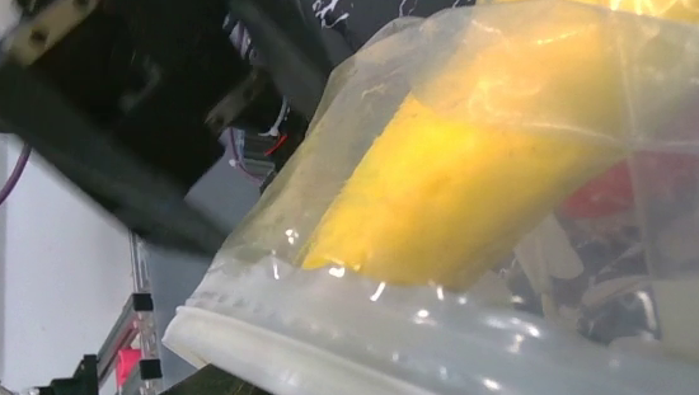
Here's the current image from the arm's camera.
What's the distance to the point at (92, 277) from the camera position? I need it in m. 2.4 m
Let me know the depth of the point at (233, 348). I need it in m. 0.1 m
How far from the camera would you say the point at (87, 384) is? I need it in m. 1.0 m
